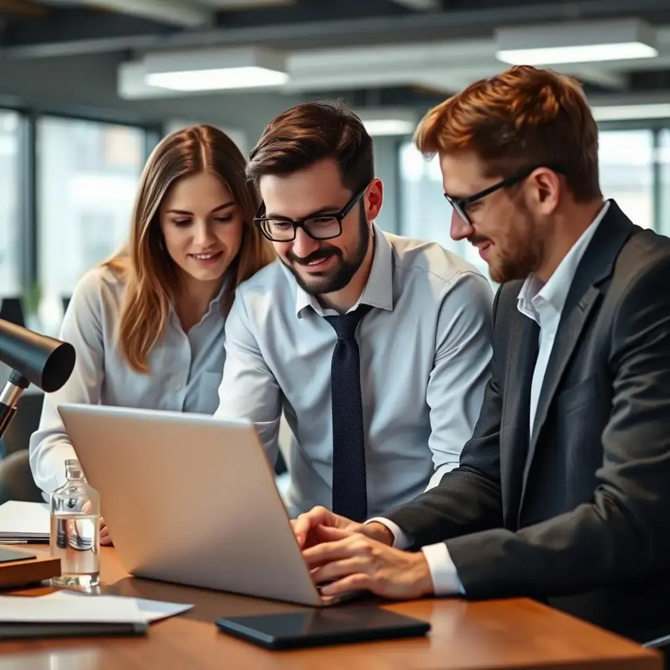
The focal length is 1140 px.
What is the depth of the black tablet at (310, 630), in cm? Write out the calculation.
Edges: (230, 635), (416, 618)
Real size ≈ 23.7 cm
Size in pixels = √((416 - 230)² + (635 - 618)²) = 187 px
Distance = focal length × real size / size in pixels = 1140 × 23.7 / 187 = 144.5 cm
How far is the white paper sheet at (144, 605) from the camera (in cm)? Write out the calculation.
Edges: (47, 595), (185, 612)
Real size ≈ 19.5 cm
Size in pixels = √((185 - 47)² + (612 - 595)²) = 139 px
Distance = focal length × real size / size in pixels = 1140 × 19.5 / 139 = 159.9 cm
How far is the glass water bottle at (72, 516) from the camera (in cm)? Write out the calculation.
Edges: (75, 459), (74, 588)
Real size ≈ 20.0 cm
Size in pixels = √((75 - 74)² + (588 - 459)²) = 129 px
Distance = focal length × real size / size in pixels = 1140 × 20.0 / 129 = 176.7 cm
